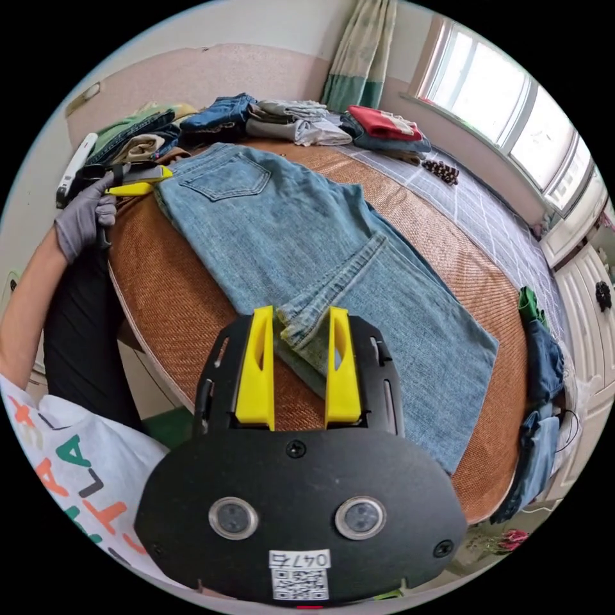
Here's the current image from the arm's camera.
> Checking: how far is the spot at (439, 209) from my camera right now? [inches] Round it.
The depth is 23 inches.
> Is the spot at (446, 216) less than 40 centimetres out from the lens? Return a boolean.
false
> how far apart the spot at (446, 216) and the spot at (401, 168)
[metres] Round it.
Around 0.37 metres.
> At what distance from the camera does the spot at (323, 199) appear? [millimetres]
375 millimetres from the camera.
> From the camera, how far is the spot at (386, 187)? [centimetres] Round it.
It's roughly 54 centimetres from the lens.
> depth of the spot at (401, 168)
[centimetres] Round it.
Roughly 68 centimetres from the viewpoint.
